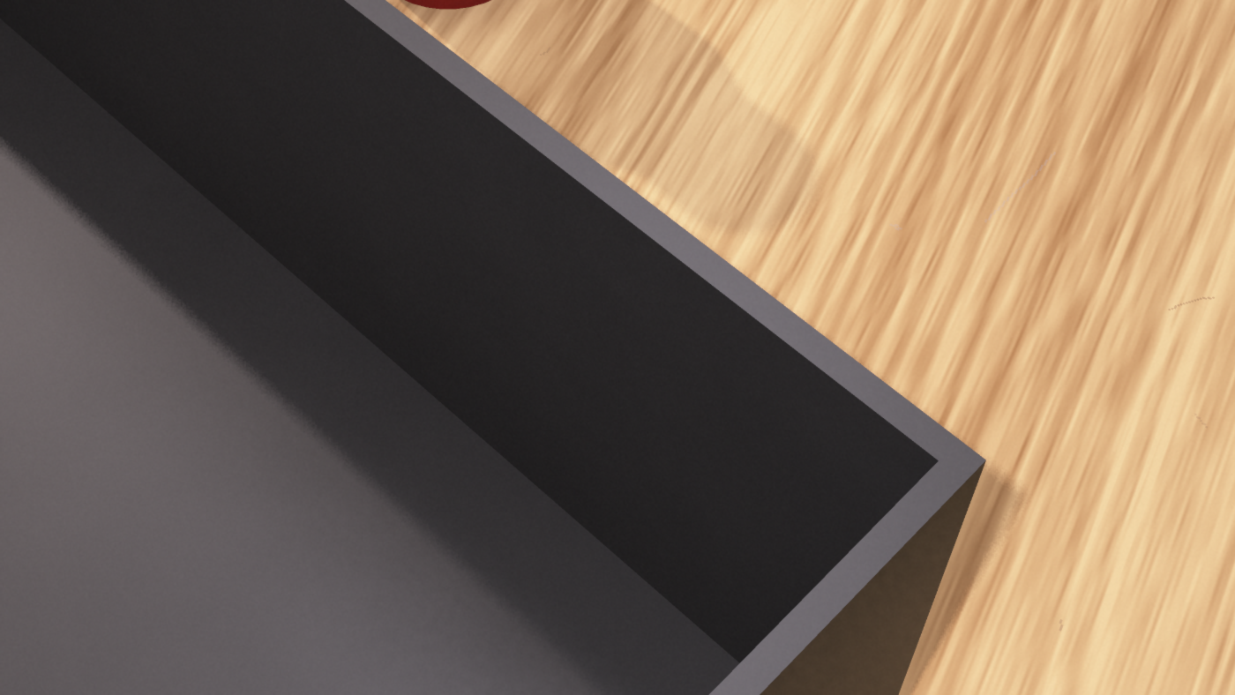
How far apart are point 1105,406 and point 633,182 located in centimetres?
11.8

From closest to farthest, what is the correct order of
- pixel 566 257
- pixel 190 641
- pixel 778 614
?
1. pixel 566 257
2. pixel 778 614
3. pixel 190 641

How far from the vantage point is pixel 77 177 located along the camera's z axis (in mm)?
418

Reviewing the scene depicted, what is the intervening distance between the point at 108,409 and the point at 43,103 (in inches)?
3.49

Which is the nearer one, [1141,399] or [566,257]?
[566,257]

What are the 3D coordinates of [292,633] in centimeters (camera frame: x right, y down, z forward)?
(-6.5, 5.7, 35.8)

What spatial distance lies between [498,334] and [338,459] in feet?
0.203

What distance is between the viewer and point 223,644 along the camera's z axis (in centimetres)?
35.6

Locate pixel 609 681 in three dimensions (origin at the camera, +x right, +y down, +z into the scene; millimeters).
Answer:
(-2, 65, 353)

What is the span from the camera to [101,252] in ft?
1.334

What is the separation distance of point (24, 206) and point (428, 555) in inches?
5.16

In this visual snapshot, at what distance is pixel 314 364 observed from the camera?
1.283ft

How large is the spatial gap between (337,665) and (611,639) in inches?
2.13

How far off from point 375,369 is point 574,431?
0.069 meters

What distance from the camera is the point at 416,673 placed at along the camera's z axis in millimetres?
353

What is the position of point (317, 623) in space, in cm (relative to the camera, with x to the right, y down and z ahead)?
(-6.0, 5.5, 35.9)

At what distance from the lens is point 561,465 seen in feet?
1.170

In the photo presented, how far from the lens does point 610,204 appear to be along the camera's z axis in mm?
269

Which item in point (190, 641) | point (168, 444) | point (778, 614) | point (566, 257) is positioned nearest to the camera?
point (566, 257)

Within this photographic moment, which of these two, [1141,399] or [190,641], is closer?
[190,641]

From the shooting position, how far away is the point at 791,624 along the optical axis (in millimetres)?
233

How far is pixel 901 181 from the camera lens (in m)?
0.422
